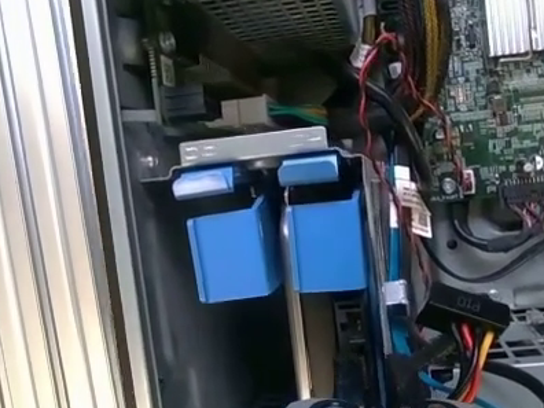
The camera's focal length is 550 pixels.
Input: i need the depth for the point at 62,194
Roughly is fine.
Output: It's roughly 36 cm from the lens.
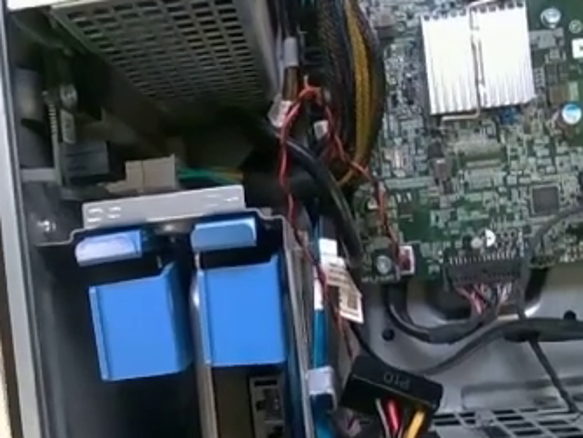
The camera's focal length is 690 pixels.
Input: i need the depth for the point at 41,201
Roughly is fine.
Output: It's roughly 19 cm from the lens.
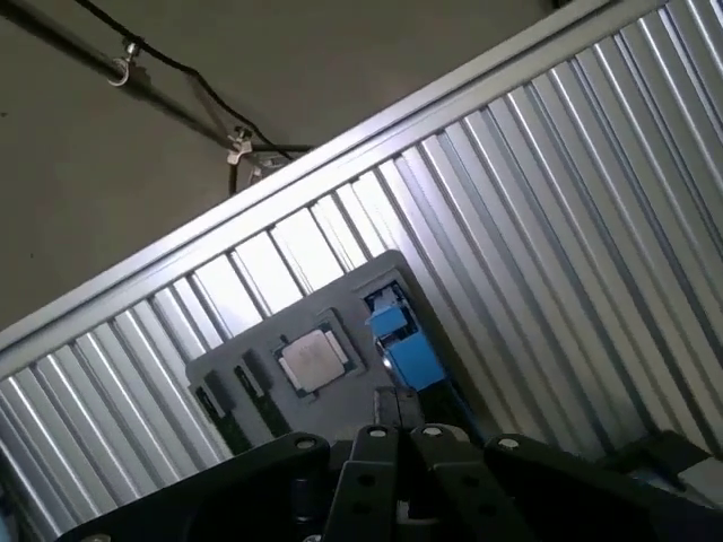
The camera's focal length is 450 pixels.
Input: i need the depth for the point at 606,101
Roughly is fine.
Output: It's roughly 36 cm from the lens.
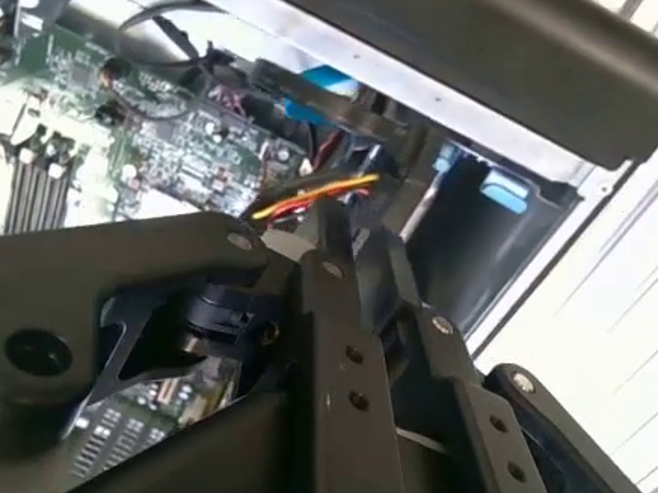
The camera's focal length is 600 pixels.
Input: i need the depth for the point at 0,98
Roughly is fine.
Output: It's roughly 38 cm from the lens.
